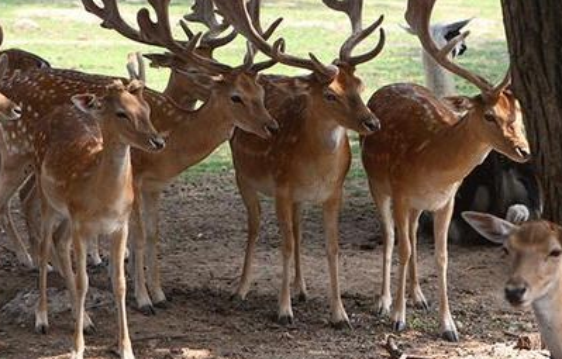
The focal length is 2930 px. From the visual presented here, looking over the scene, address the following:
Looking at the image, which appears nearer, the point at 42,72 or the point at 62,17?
the point at 42,72

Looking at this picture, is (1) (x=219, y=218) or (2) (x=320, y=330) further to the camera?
(1) (x=219, y=218)

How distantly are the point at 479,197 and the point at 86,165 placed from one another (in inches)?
196

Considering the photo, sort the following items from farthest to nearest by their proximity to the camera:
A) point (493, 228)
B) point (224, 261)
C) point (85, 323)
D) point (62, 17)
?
1. point (62, 17)
2. point (224, 261)
3. point (85, 323)
4. point (493, 228)

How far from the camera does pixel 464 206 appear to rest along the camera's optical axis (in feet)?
65.1

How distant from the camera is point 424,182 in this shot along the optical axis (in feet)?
53.2

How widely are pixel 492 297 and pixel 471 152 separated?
5.58ft

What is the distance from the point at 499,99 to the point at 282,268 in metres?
2.36

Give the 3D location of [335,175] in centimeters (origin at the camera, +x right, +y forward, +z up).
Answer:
(31, 1654, 2)

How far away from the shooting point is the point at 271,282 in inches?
705

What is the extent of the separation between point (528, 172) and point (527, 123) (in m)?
8.21

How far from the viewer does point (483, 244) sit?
19524 millimetres

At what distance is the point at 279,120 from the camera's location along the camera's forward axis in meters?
17.0

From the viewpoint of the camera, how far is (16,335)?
51.9 feet

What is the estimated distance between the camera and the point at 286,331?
53.0ft

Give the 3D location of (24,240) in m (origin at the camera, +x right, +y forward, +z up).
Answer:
(-1.76, 20.08, -0.42)

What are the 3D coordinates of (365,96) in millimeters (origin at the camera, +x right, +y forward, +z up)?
(836, 28985, 822)

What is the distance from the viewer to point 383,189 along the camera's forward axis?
666 inches

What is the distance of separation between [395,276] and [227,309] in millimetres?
1705

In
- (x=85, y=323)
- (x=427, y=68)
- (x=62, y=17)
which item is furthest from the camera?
(x=62, y=17)

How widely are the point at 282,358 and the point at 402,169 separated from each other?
1686 mm

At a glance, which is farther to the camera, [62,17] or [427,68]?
[62,17]

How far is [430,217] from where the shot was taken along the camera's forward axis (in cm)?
2001
